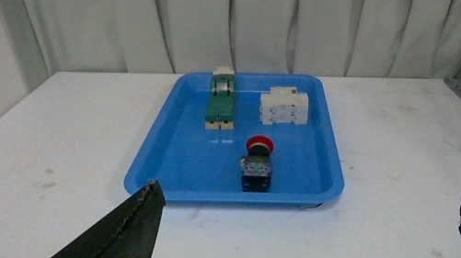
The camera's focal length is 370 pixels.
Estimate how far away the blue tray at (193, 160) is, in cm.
51.4
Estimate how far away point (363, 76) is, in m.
0.76
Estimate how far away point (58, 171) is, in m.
0.49
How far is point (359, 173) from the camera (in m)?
0.50
